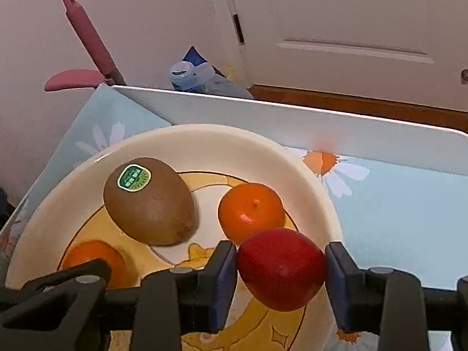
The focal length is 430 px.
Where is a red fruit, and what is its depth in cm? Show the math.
Location: (279, 264)
Edges: (254, 234), (309, 300)
Size in pixels = √((309 - 254)² + (300 - 234)²) = 86 px
Physical size ≈ 2.8 cm
Distance = focal length × physical size / size in pixels = 430 × 2.8 / 86 = 14.0 cm
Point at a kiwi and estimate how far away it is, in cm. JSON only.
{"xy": [149, 202], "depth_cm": 23.6}
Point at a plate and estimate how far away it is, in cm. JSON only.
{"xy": [213, 156], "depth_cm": 27.7}
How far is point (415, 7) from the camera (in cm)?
109.0
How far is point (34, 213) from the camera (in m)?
0.247
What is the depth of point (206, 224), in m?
0.260
